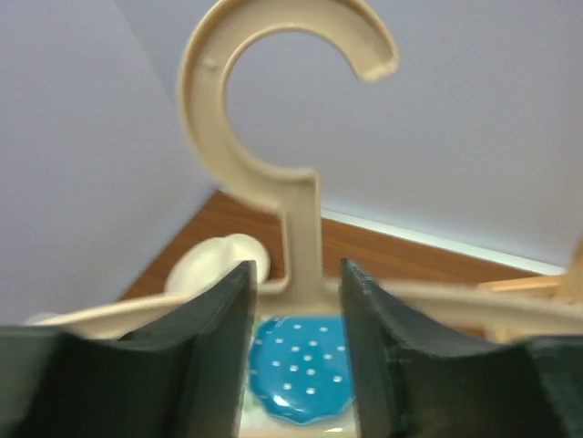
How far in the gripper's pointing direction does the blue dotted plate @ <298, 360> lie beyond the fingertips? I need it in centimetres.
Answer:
About 10.8 centimetres along the axis.
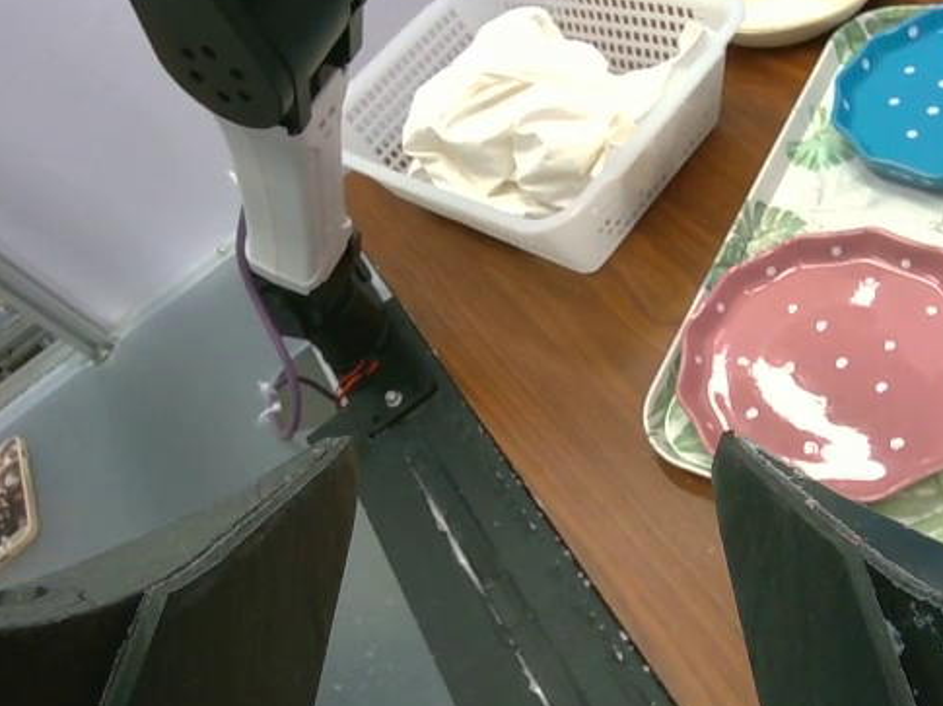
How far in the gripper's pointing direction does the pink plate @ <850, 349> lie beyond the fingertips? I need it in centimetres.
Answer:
About 23.2 centimetres along the axis.
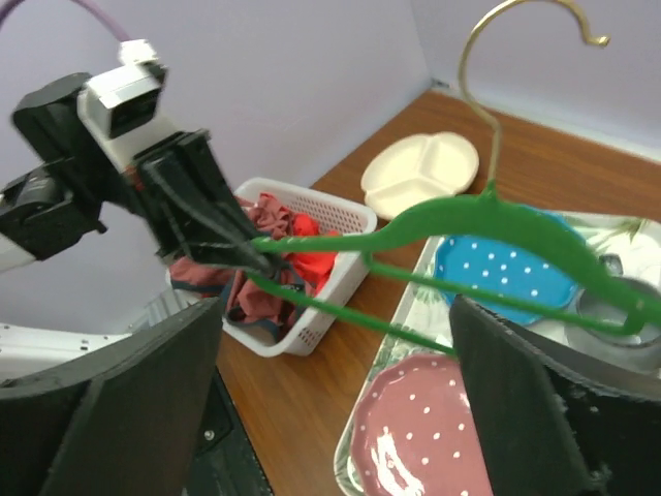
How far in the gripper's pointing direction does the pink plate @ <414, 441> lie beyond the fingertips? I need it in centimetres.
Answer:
About 5.3 centimetres along the axis.
